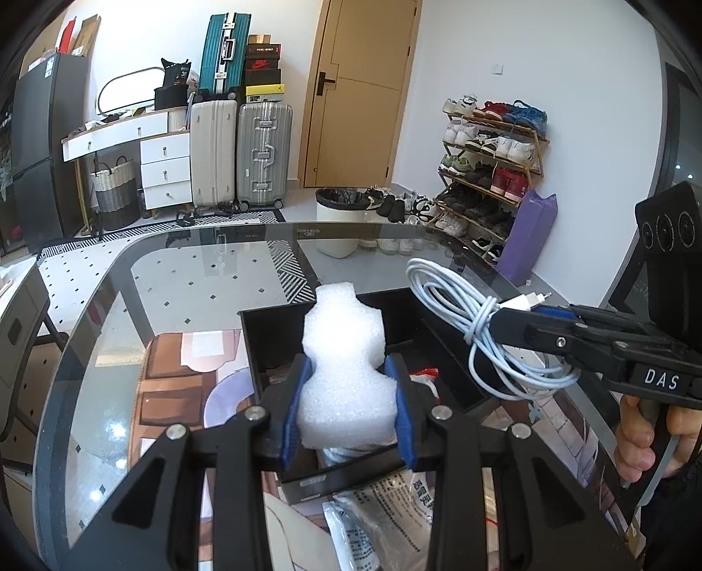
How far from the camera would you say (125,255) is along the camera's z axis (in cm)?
34.1

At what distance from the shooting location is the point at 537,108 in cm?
103.5

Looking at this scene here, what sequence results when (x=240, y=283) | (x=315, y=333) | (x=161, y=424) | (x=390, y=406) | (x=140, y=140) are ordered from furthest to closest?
(x=140, y=140), (x=240, y=283), (x=161, y=424), (x=315, y=333), (x=390, y=406)

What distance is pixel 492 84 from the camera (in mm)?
1243

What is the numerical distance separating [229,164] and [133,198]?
0.770m

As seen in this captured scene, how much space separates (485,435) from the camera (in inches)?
2.73

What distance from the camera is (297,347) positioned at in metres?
0.212

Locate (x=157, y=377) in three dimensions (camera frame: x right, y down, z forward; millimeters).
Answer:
(-174, 77, 189)

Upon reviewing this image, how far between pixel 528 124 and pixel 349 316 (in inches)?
60.05

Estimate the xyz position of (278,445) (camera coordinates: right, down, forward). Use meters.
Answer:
(-0.021, 0.045, 0.068)

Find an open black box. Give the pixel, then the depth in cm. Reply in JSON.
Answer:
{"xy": [281, 325], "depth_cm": 19.3}

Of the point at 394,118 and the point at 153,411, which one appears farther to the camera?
the point at 394,118

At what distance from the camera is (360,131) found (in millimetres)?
2120

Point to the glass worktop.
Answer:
(184, 281)

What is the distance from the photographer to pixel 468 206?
1.537 m

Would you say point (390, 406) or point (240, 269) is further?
point (240, 269)

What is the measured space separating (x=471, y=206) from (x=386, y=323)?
1.598 metres

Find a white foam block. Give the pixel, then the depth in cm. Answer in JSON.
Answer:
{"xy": [347, 369], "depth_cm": 10.3}

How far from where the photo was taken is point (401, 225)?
1.923ft

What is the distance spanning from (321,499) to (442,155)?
2295 mm
